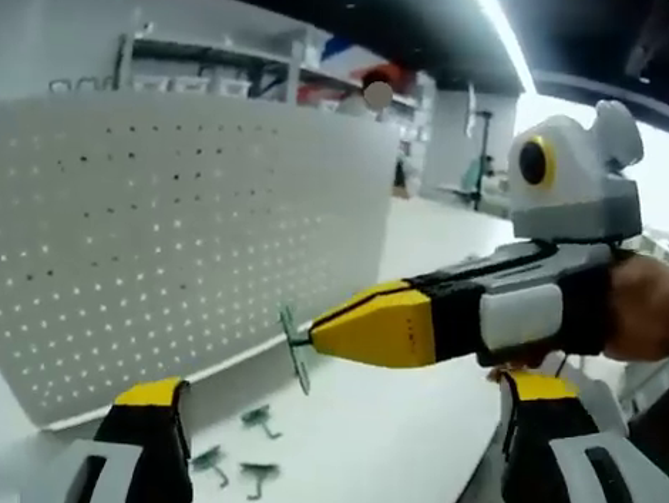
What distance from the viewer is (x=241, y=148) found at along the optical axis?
0.333 m

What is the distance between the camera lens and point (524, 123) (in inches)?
164.33

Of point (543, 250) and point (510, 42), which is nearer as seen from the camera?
point (543, 250)

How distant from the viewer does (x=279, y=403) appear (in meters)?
0.366

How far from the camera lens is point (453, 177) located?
16.091 ft

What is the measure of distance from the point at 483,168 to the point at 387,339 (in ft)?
7.562

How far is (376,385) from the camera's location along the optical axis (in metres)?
0.418

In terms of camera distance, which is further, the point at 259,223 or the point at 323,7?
the point at 323,7

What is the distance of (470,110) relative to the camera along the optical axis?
1.852 metres

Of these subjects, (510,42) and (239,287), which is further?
(510,42)

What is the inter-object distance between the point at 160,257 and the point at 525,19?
399.4 centimetres

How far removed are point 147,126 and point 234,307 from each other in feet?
0.856

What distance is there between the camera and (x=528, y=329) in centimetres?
8.9

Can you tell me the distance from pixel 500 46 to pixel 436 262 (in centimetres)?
414.0

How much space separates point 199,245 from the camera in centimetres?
33.2

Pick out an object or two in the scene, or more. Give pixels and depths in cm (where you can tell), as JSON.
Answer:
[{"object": "white perforated mounting plate", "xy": [153, 245], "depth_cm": 28.5}, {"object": "white table", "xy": [350, 475], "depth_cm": 27.2}, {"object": "hook", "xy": [293, 344]}]

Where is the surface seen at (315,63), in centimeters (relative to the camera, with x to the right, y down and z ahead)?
(-20.3, -187.1, 260.5)

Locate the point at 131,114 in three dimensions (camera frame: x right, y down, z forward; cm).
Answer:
(-19.6, -12.8, 22.0)
